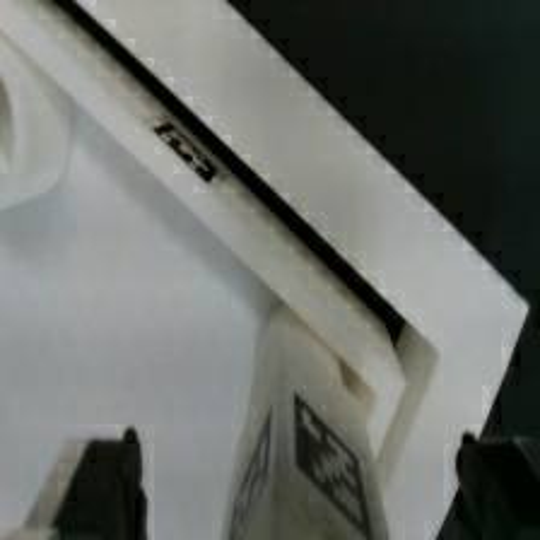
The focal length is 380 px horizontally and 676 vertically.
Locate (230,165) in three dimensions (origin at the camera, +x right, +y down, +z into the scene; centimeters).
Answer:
(-1.6, -2.0, 13.5)

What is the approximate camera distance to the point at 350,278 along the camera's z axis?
0.455ft

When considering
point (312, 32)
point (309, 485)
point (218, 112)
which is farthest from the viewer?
point (312, 32)

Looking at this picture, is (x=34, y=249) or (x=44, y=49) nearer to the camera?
(x=44, y=49)

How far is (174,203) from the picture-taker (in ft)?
0.463

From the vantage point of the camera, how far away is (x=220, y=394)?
0.151m

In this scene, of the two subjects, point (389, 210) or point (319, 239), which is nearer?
point (389, 210)

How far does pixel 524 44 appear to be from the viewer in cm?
12.9

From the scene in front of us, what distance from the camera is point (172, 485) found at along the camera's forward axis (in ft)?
0.517

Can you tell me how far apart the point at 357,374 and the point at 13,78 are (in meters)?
0.120

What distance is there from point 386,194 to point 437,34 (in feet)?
0.141

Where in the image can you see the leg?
(314, 447)

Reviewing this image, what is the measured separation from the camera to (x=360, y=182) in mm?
112

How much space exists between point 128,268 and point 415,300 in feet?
0.338

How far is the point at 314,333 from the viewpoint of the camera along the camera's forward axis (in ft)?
0.418

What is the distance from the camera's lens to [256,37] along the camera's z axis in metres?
0.108

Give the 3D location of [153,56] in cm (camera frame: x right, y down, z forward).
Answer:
(-3.5, -3.4, 11.0)

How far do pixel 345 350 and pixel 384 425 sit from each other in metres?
0.019
